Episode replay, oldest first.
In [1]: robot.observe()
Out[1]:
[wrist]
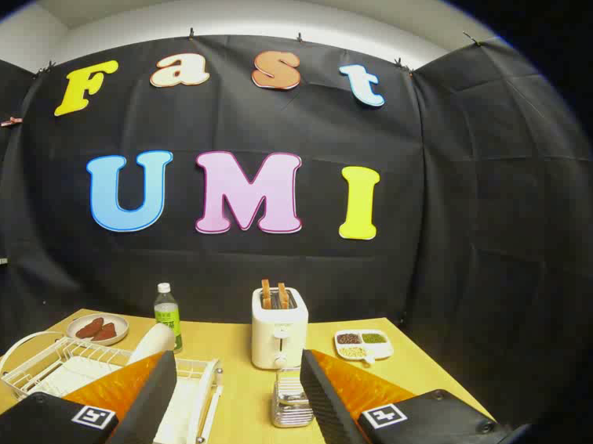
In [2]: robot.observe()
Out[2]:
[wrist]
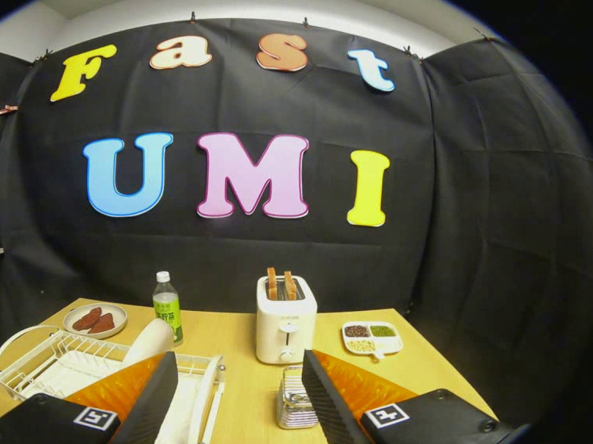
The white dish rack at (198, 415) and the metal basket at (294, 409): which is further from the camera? the metal basket
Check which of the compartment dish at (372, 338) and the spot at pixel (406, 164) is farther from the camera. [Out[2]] the spot at pixel (406, 164)
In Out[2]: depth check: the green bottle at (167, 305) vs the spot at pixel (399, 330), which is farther the spot at pixel (399, 330)
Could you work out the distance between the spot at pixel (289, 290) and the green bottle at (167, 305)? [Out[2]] approx. 27.4 cm
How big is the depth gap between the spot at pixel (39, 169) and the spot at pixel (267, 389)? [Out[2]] approx. 17.9 cm
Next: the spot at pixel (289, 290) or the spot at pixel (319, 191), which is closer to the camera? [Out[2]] the spot at pixel (289, 290)
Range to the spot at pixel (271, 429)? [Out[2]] approx. 27.6 cm
